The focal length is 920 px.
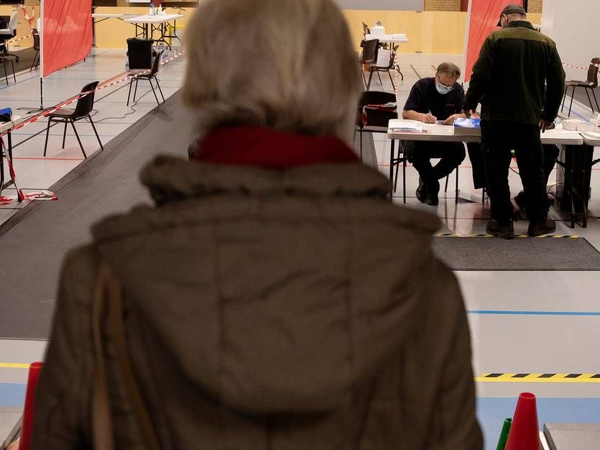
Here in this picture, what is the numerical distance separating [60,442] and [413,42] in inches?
730

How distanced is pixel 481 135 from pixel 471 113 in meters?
0.60

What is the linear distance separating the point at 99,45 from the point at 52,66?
1038 cm

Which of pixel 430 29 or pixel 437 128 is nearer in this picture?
pixel 437 128

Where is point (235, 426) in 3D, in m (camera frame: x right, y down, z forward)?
(-0.08, 0.24, 1.11)

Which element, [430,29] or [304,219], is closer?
[304,219]

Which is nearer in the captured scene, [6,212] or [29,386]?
[29,386]

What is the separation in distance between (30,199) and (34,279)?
1.95 meters

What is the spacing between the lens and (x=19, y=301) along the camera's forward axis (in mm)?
5240

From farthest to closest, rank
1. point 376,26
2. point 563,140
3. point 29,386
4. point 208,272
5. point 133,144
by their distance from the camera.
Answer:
1. point 376,26
2. point 133,144
3. point 563,140
4. point 29,386
5. point 208,272

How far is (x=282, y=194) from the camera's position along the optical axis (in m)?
1.05

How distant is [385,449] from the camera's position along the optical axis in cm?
118

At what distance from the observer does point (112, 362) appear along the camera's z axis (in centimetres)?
111

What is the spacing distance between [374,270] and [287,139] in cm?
19

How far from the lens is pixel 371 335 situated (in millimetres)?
1054

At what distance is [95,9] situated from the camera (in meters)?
19.9

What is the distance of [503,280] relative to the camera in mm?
5779

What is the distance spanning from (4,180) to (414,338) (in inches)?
290

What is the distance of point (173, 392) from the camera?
3.67 ft

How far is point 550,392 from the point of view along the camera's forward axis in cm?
426

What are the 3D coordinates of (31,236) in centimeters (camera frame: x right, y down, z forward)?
(-190, 8, 644)

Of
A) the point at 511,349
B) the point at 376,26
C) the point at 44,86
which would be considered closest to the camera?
the point at 511,349

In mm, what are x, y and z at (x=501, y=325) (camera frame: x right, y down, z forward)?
(1089, 542, 5036)
